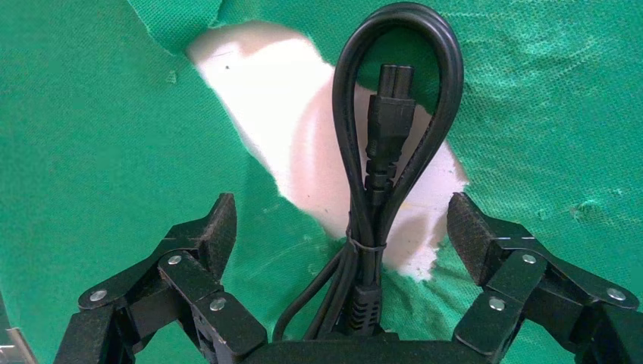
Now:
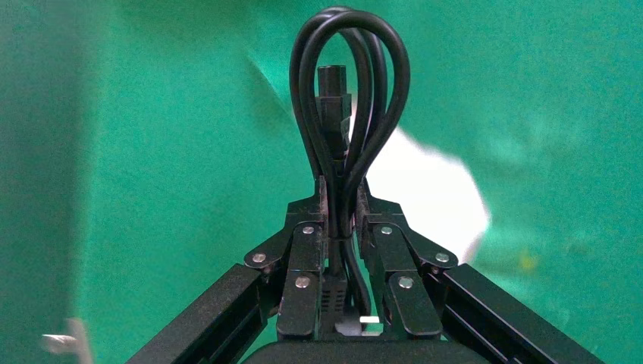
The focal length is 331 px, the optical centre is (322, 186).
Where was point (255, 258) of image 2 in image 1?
on the gripper
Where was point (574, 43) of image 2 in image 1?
out of view
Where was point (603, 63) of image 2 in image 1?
out of view
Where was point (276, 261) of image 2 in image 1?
on the gripper
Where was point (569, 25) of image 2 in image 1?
out of view
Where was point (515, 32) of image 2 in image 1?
out of view
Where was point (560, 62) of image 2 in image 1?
out of view
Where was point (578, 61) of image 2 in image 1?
out of view
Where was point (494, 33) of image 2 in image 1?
out of view
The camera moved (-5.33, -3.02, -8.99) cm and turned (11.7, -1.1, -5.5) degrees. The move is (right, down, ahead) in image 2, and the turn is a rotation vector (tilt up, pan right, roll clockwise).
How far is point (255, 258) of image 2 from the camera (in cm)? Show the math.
In image 1: it moves with the camera, so can't triangulate
Depth ≈ 11.2 cm
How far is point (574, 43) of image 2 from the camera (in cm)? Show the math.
In image 1: out of view, so can't triangulate
Depth ≈ 22.8 cm
